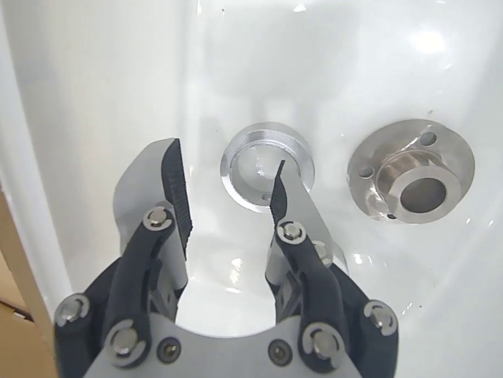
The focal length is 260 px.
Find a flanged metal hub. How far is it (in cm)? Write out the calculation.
Position in the image: (411, 171)
Opposite edges: (411, 120), (411, 223)
Size in the image = 223 - 120 = 103 px
Real size ≈ 4.9 cm
Depth = focal length × real size / size in the image = 260 × 4.9 / 103 = 12.4 cm
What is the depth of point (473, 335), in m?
0.170
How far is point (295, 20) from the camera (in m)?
0.118
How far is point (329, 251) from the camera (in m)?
0.085
